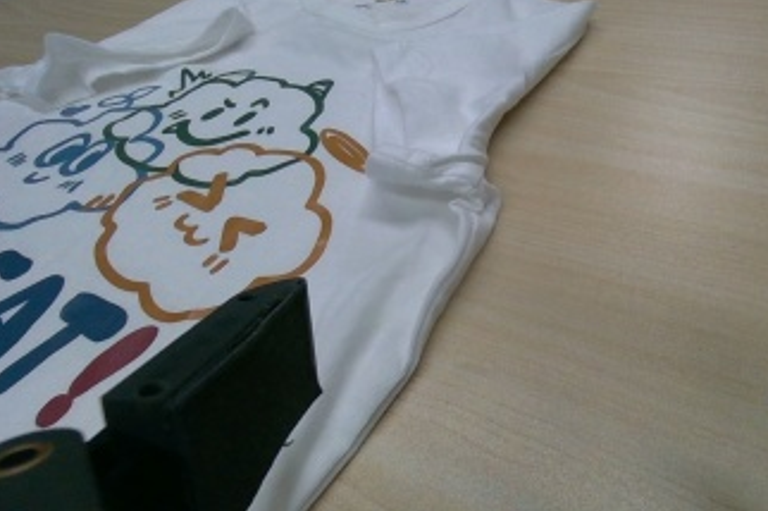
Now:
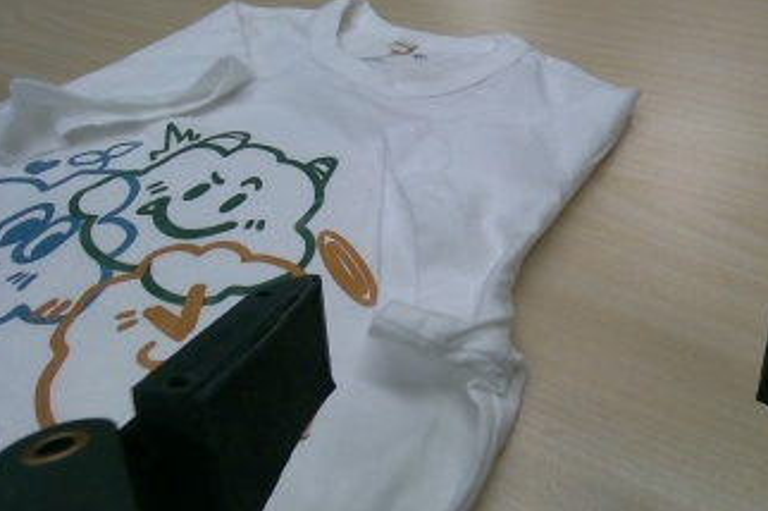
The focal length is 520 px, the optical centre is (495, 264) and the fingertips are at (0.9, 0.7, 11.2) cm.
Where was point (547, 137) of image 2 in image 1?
[514, 40]
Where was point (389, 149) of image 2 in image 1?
[378, 64]
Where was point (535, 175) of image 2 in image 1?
[503, 67]
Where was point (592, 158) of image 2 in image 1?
[554, 52]
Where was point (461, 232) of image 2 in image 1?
[441, 110]
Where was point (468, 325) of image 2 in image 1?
[448, 156]
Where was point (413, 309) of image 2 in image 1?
[401, 148]
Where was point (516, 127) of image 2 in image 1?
[486, 37]
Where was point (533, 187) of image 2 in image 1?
[501, 75]
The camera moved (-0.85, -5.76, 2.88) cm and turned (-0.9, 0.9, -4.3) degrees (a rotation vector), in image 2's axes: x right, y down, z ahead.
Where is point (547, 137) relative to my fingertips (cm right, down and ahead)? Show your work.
In image 1: (514, 40)
Lens distortion: small
Without the rotation = (514, 40) rotated by (0.9, -0.9, 4.3) degrees = (523, 32)
Shift in y = 32 − 137 = -105 px
Pixels from centre = 32 − 264 = -232 px
Depth = (focal length × move down − pixels from centre × move ahead) ÷ shift = (520 × (-5.76) − (-232) × 2.88) ÷ (-105) = (-2995.2 − (-668.16)) ÷ (-105) = -2327.04 ÷ (-105) = 22.2 cm
Right of the camera = (x − centre x) × depth ÷ focal length = (547 − 495) × 22.2 ÷ 520 = 2.2 cm
Down from the camera = (y − centre y) × depth ÷ focal length = (137 − 264) × 22.2 ÷ 520 = -5.4 cm
From the fingertips = (right, down, depth) − fingertips = (2.2, -5.4, 22.2) − (0.9, 0.7, 11.2) = (1.3, -6.1, 11.0) cm
Between the fingers? no
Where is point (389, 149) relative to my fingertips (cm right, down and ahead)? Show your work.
In image 1: (378, 64)
Lens distortion: small
Without the rotation = (378, 64) rotated by (0.9, -0.9, 4.3) degrees = (384, 45)
Shift in y = 45 − 149 = -104 px
Pixels from centre = 45 − 264 = -219 px
Depth = (focal length × move down − pixels from centre × move ahead) ÷ shift = (520 × (-5.76) − (-219) × 2.88) ÷ (-104) = (-2995.2 − (-630.72)) ÷ (-104) = -2364.48 ÷ (-104) = 22.7 cm
Right of the camera = (x − centre x) × depth ÷ focal length = (389 − 495) × 22.7 ÷ 520 = -4.6 cm
Down from the camera = (y − centre y) × depth ÷ focal length = (149 − 264) × 22.7 ÷ 520 = -5.0 cm
From the fingertips = (right, down, depth) − fingertips = (-4.6, -5.0, 22.7) − (0.9, 0.7, 11.2) = (-5.5, -5.7, 11.5) cm
Between the fingers? no
